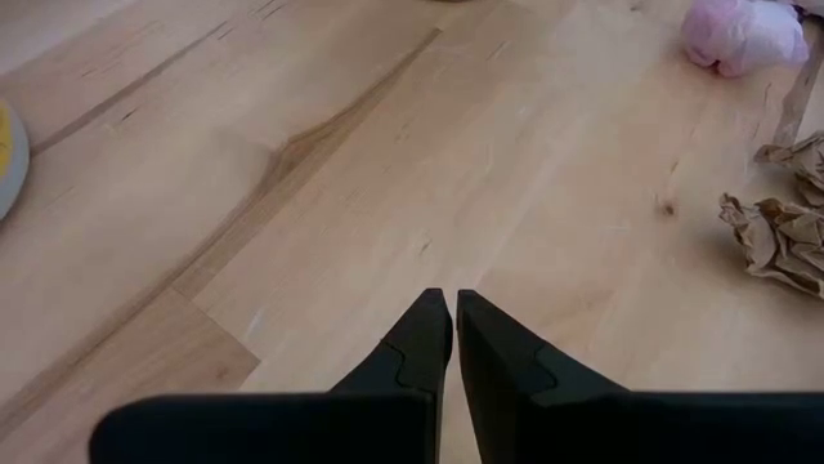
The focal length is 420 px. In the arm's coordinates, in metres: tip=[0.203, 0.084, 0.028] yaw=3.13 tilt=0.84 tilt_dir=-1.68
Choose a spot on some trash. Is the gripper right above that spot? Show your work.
Trash: at (742, 34)
Where the gripper would land: (433, 345)
Offset right in the picture ~ 0.149 m
Offset up in the picture ~ 0.146 m
Picture right, in the arm's axes = (cos(yaw), sin(yaw)) = (cos(3.13), sin(3.13)) = (-1.000, 0.012)
Picture up, in the arm's axes = (-sin(yaw), cos(yaw)) = (-0.012, -1.000)
Move = offset right * picture right + offset up * picture up = 0.149 * (-1.000, 0.012) + 0.146 * (-0.012, -1.000) = (-0.151, -0.144) m
Target = tip + move = (0.203, 0.084) + (-0.151, -0.144) = (0.052, -0.060) m
Length of the move = sqrt((-0.151)**2 + (-0.144)**2) = 0.209 m
Lined up (within 0.02 m)? 0.209 >= 0.02, so no
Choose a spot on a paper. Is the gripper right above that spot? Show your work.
Paper: at (779, 227)
Where the gripper would land: (433, 345)
Offset right in the picture ~ 0.132 m
Offset up in the picture ~ 0.043 m
Picture right, in the arm's axes = (cos(yaw), sin(yaw)) = (cos(3.13), sin(3.13)) = (-1.000, 0.012)
Picture up, in the arm's axes = (-sin(yaw), cos(yaw)) = (-0.012, -1.000)
Move = offset right * picture right + offset up * picture up = 0.132 * (-1.000, 0.012) + 0.043 * (-0.012, -1.000) = (-0.133, -0.041) m
Target = tip + move = (0.203, 0.084) + (-0.133, -0.041) = (0.070, 0.043) m
Length of the move = sqrt((-0.133)**2 + (-0.041)**2) = 0.139 m
Lined up (within 0.02 m)? 0.139 >= 0.02, so no
